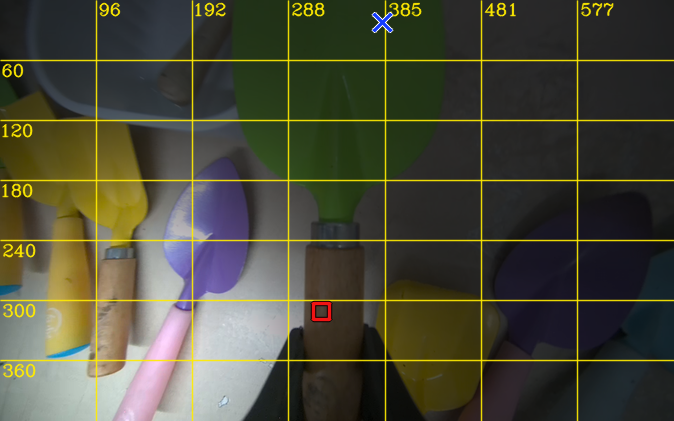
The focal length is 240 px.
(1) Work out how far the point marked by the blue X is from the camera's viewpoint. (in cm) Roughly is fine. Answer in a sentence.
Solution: The point marked by the blue X sits about 8 cm away.
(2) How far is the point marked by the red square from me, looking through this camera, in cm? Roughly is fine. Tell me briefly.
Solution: Estimated at 8 cm.
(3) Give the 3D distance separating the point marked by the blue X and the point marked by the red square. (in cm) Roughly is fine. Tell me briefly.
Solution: Looks like 9 cm.
